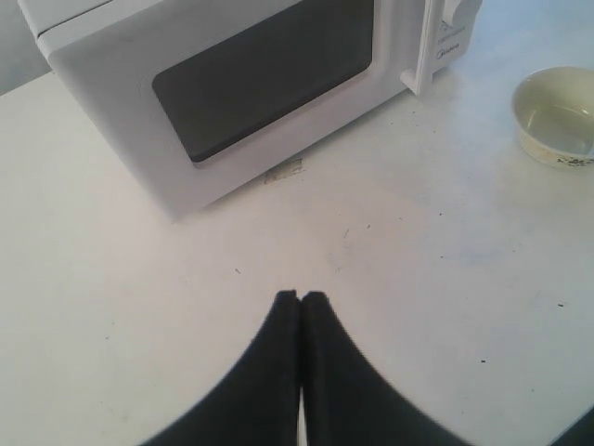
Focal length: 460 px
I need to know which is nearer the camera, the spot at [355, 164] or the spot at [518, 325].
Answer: spot at [518, 325]
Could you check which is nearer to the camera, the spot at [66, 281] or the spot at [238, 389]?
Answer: spot at [238, 389]
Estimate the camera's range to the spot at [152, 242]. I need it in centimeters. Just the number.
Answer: 51.8
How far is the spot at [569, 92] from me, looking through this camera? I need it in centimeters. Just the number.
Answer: 53.3
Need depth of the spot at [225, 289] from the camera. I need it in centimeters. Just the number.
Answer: 47.3
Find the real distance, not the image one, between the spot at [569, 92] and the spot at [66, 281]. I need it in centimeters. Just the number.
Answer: 60.6
